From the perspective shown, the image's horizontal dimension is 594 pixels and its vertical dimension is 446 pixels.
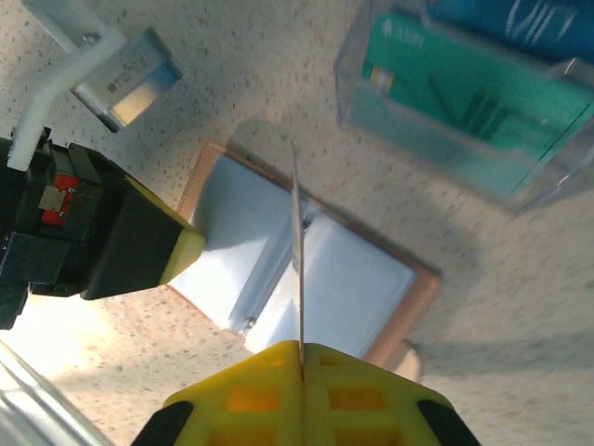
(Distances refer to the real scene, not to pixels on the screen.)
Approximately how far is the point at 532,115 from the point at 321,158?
0.103 m

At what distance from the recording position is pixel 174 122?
0.781 feet

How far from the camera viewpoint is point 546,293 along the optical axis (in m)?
0.176

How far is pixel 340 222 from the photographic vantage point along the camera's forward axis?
207mm

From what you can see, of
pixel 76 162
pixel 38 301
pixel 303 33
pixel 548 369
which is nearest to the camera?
pixel 76 162

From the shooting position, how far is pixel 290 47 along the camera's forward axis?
0.207 m

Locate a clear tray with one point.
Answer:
(520, 177)

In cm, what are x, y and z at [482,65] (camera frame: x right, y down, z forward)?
(7.0, -6.1, 13.6)

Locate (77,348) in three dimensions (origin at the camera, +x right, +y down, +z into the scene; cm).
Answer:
(-17.9, 9.9, 29.1)

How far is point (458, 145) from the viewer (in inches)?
6.52

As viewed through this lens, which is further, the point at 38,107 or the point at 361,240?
the point at 361,240

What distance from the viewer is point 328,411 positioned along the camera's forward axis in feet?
0.196

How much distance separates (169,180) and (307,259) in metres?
0.111

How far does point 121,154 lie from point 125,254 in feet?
0.365

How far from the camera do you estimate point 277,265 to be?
21.3cm

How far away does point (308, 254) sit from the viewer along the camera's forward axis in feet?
0.677

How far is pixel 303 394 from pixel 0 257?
133mm

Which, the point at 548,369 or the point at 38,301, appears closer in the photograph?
the point at 548,369
